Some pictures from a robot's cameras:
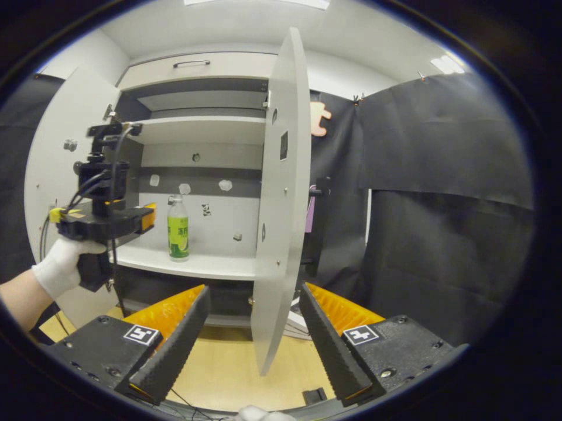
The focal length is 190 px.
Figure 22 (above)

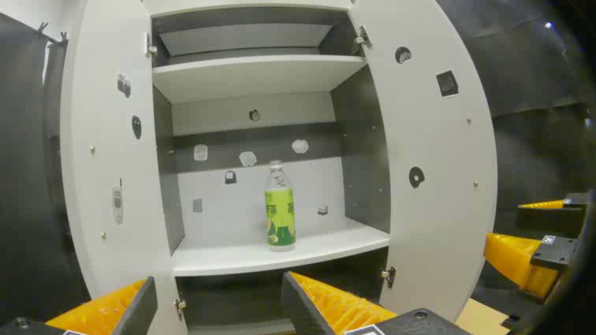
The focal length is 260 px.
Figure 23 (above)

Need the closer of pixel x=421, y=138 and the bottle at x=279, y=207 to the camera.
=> Looks like pixel x=421, y=138.
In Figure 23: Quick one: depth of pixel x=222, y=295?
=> It's roughly 59.4cm from the lens.
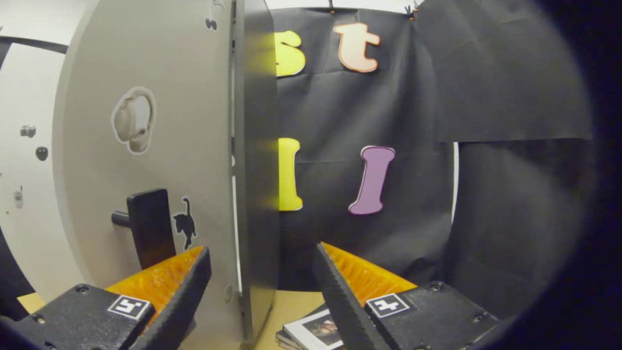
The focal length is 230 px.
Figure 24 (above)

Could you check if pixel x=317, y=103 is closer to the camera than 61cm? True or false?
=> false
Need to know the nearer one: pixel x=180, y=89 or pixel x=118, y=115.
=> The closer one is pixel x=118, y=115.
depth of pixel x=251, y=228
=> It's 34.2cm away.
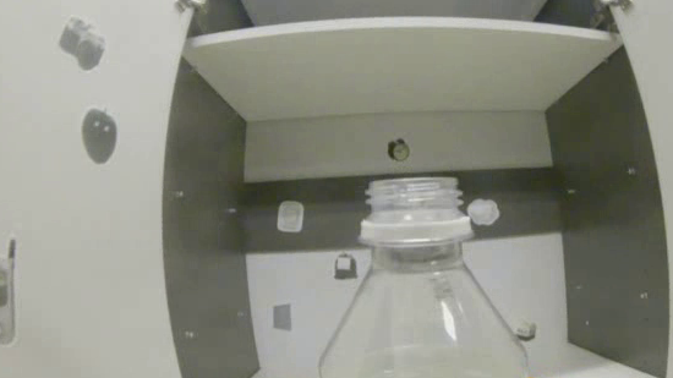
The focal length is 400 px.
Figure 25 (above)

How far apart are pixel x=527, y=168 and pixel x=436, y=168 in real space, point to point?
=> It comes to 14.5cm.
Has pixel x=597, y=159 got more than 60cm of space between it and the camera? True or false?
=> false
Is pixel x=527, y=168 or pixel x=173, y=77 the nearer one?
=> Pixel x=173, y=77 is the nearer one.
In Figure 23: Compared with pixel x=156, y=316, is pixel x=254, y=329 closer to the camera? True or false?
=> false
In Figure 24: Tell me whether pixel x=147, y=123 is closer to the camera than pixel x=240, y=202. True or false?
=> true
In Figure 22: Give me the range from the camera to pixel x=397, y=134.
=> 74.6cm, roughly.
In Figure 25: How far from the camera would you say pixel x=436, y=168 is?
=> 55.6cm.
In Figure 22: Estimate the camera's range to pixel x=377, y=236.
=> 92.8cm from the camera.
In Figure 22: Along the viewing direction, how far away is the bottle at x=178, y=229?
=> Somewhere near 46.1cm.
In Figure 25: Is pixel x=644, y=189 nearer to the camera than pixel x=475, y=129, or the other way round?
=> Pixel x=644, y=189 is closer to the camera.
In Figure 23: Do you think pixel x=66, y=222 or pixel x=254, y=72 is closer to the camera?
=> Pixel x=254, y=72 is the nearer one.
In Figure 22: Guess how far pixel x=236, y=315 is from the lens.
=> Depth: 52.3cm.
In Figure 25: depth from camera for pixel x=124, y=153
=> The camera is 25.7cm from pixel x=124, y=153.
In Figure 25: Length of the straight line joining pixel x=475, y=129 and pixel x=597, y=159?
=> About 20.6cm.
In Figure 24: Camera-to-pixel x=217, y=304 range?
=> About 25.6cm from the camera.
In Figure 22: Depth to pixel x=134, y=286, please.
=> Roughly 49.9cm.
